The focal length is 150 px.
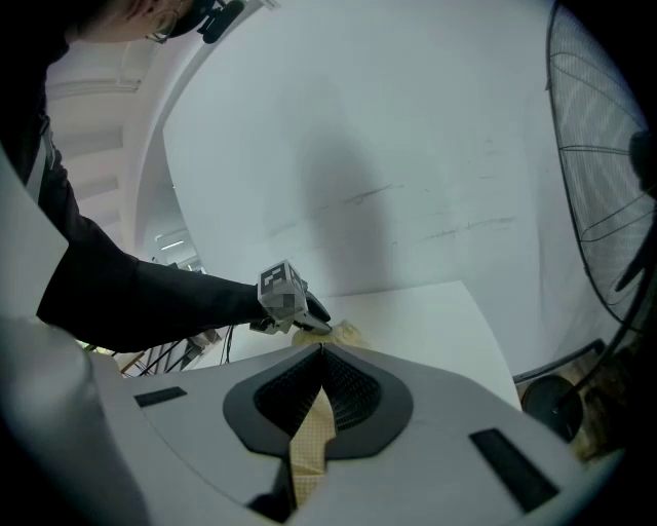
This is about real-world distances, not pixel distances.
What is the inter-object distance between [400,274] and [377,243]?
4.61 inches

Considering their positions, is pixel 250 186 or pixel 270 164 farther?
pixel 250 186

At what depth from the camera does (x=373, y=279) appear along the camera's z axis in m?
0.471

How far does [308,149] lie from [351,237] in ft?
0.947

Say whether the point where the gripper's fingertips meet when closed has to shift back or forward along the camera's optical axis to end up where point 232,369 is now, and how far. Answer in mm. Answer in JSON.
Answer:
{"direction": "back", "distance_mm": 46}

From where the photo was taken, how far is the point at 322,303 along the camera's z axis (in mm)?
521

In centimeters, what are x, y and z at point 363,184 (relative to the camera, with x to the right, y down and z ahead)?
(9.8, -21.1, 37.7)

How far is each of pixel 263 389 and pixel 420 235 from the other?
0.445m

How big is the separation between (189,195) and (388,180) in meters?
0.984

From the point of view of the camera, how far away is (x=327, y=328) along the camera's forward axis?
354mm

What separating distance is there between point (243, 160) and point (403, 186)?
54.4cm

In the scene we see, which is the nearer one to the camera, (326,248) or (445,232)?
(445,232)

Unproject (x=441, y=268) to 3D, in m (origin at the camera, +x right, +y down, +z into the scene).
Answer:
(0.326, 0.012, 0.381)

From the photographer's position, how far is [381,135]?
31.1 centimetres

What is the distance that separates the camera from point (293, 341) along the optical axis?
381 mm

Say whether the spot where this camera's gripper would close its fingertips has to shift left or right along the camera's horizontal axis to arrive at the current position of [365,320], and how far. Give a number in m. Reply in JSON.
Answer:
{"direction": "right", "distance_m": 0.106}

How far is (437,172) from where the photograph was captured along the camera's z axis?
300 mm

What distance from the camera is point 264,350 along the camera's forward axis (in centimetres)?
38.9

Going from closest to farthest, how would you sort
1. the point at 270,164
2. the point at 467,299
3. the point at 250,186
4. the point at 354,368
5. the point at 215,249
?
the point at 354,368, the point at 467,299, the point at 270,164, the point at 250,186, the point at 215,249

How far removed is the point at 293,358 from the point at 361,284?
431 millimetres

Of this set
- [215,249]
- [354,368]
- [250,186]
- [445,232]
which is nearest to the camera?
[354,368]

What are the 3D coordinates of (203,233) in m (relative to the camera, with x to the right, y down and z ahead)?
(-0.670, -0.167, 0.707)

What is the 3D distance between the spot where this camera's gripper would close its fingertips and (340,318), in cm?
32.5

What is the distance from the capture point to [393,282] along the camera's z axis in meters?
0.449

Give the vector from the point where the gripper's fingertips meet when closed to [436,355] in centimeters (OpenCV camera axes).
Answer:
(19.9, 10.7, 10.7)

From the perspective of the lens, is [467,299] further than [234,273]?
No

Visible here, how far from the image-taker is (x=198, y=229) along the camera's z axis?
0.715m
